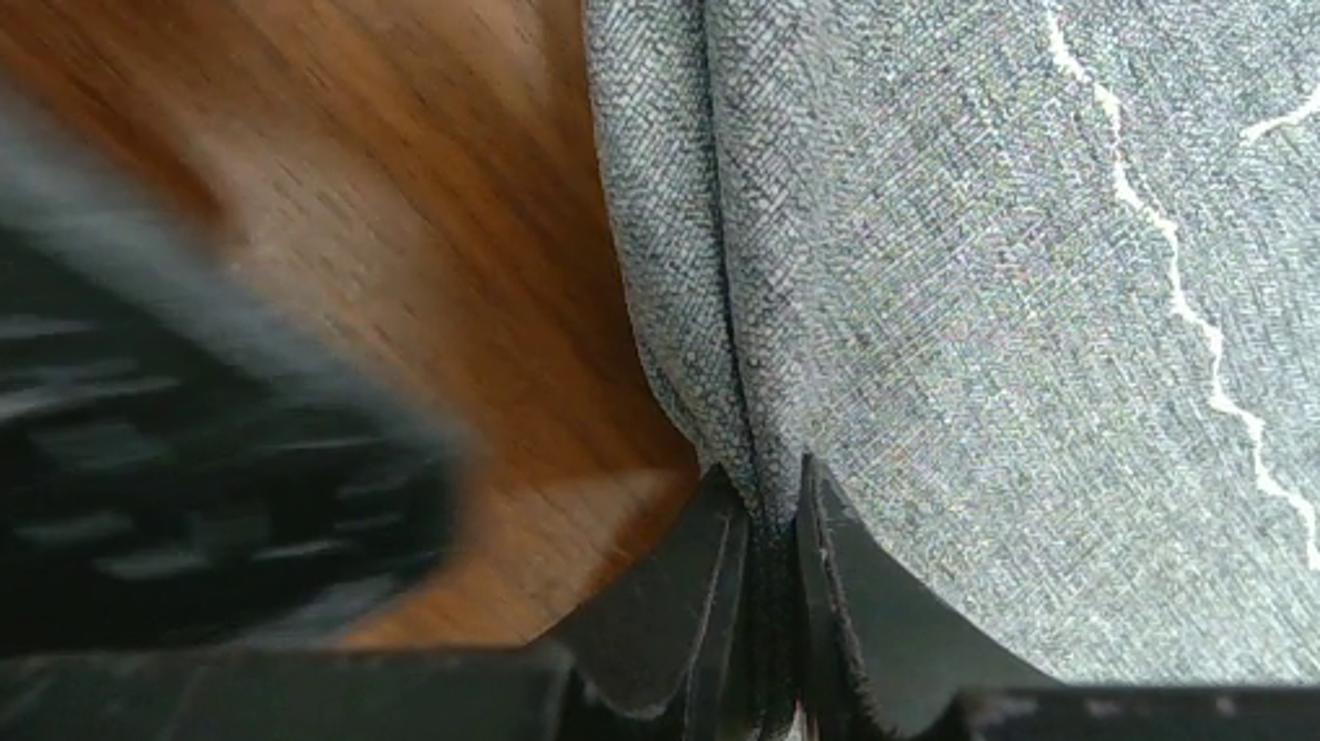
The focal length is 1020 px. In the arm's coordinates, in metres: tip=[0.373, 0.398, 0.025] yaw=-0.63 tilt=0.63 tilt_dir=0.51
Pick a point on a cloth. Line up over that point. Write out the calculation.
Cloth: pixel (1090, 97)
Going straight down, the gripper lands at: (768, 479)
Error right in the image ≈ 0.048 m
Error up in the image ≈ 0.055 m
Image right, in the arm's axes = (cos(yaw), sin(yaw)) = (cos(-0.63), sin(-0.63)) = (0.808, -0.589)
Image up, in the arm's axes = (-sin(yaw), cos(yaw)) = (0.589, 0.808)
Move = error right * image right + error up * image up = 0.048 * (0.808, -0.589) + 0.055 * (0.589, 0.808) = (0.071, 0.016) m
New position = tip + move = (0.373, 0.398) + (0.071, 0.016) = (0.444, 0.414) m
Distance to move = sqrt(0.071^2 + 0.016^2) = 0.073 m
Already lined up (within 0.02 m)? 0.073 >= 0.02, so no
